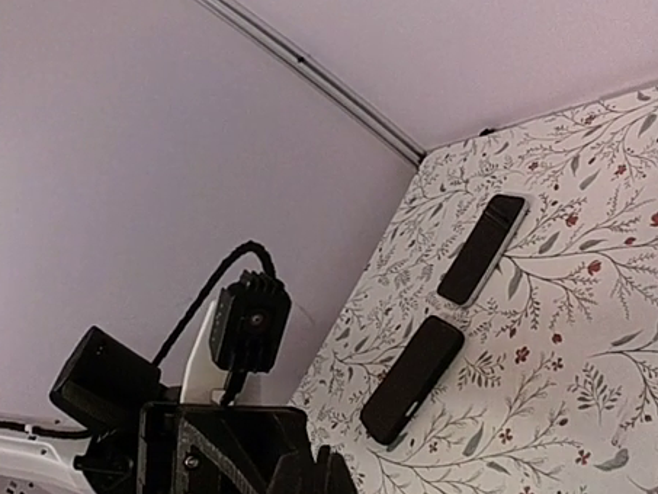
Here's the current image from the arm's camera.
deeper of the point at (567,60) and the point at (557,278): the point at (567,60)
farther object (the point at (237,388) | the point at (337,151)): the point at (337,151)
deeper of the point at (34,114) and the point at (471,0): the point at (34,114)
the point at (504,195) z-depth: 0.579 metres
